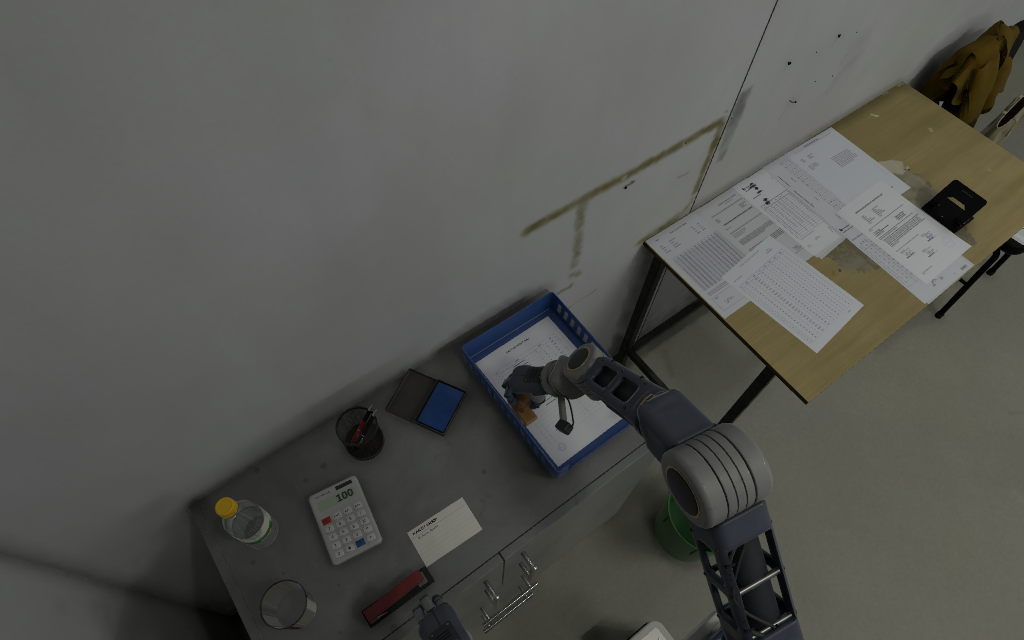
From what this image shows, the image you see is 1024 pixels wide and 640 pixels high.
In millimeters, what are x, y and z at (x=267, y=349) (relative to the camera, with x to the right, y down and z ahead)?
(-404, 49, 1044)

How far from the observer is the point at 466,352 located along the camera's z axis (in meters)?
1.41

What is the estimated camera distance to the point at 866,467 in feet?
7.14

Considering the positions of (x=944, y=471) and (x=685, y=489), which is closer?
(x=685, y=489)

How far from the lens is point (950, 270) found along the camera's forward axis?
1681 mm

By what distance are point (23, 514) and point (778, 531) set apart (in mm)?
1993

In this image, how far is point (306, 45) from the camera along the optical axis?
68.9cm

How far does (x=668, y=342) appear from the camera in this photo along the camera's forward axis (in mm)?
2406

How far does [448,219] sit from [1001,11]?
2274 millimetres

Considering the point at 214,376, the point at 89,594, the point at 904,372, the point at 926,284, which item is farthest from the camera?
the point at 904,372

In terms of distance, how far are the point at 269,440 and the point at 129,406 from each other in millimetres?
355

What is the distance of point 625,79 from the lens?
1.10 m

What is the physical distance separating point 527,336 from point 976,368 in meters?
1.95

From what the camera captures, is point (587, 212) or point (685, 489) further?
point (587, 212)

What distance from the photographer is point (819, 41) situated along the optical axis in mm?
1466

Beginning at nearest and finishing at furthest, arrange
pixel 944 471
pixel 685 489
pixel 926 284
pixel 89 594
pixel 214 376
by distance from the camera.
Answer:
pixel 685 489 → pixel 214 376 → pixel 89 594 → pixel 926 284 → pixel 944 471

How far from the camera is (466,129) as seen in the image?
0.95 metres

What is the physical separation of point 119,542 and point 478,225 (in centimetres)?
91.1

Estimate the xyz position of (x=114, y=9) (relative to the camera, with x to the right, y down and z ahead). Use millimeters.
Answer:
(-348, -272, 553)

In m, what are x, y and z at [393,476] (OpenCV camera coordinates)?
(-0.243, 0.321, 1.295)

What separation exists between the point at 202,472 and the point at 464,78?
879 mm

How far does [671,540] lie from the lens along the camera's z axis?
1.89 m

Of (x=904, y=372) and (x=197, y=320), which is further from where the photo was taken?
(x=904, y=372)
